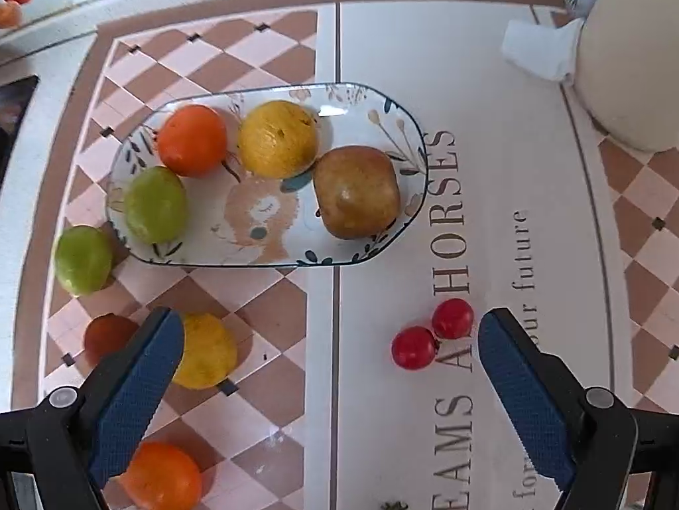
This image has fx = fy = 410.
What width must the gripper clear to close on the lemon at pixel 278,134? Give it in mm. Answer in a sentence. It's about 59 mm across.
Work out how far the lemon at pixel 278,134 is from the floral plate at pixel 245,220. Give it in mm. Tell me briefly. Roughly 81 mm in a straight line.
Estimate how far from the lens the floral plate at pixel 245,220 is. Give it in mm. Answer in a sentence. That's 328 mm.
